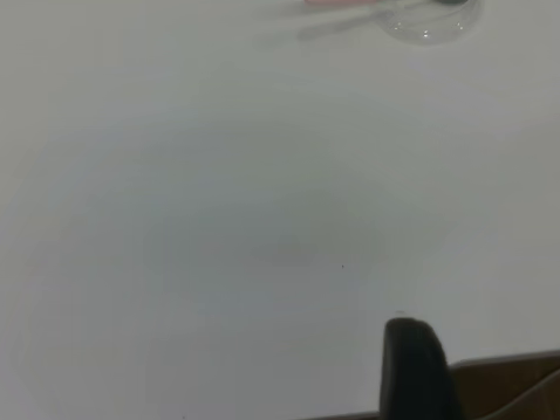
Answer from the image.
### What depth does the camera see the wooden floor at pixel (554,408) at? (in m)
1.182 meters.

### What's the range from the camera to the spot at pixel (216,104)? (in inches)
21.6 inches.

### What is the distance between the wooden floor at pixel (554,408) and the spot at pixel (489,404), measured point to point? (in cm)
10.4 centimeters.

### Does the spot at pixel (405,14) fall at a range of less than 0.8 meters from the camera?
Yes.

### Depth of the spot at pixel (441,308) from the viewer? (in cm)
48.0 centimeters.

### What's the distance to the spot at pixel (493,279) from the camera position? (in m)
0.486 meters.

